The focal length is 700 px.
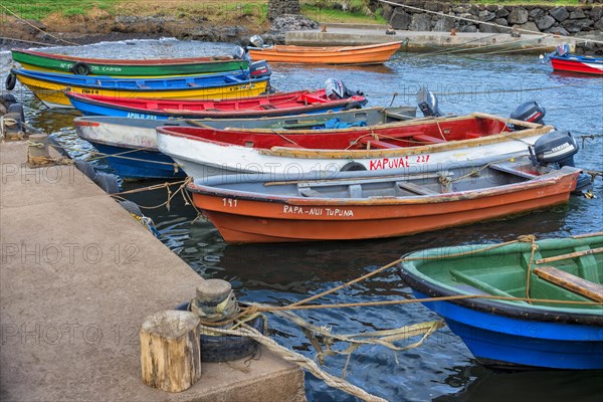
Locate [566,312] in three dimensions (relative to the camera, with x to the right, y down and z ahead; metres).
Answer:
(2.12, 0.89, 5.61)

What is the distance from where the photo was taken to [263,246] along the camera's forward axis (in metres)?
9.67

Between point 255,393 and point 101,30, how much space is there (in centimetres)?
4083

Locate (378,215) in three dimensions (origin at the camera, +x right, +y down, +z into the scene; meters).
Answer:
(1.06, 0.20, 9.63)

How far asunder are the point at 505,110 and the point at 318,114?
904 centimetres

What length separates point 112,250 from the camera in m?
6.39

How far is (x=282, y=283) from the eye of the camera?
8773 millimetres

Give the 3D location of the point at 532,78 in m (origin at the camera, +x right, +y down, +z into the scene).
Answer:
(9.01, -4.77, 27.36)

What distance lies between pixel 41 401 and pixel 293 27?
37814mm

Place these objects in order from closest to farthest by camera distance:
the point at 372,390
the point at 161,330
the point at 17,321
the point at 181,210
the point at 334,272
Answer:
the point at 161,330
the point at 17,321
the point at 372,390
the point at 334,272
the point at 181,210

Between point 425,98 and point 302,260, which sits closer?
point 302,260

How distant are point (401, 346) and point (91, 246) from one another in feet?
10.5

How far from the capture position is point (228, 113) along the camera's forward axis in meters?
14.2

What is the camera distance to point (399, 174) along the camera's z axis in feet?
34.0

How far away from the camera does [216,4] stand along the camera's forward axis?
45438mm

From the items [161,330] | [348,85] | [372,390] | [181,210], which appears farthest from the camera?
[348,85]

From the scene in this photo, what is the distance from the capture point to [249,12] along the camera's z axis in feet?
145

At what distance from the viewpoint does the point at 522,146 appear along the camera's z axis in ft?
38.7

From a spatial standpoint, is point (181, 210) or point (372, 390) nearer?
point (372, 390)

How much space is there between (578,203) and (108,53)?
27508mm

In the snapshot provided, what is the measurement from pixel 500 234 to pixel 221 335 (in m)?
7.03

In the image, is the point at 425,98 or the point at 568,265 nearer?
the point at 568,265

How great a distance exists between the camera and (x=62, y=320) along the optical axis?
5.07 metres
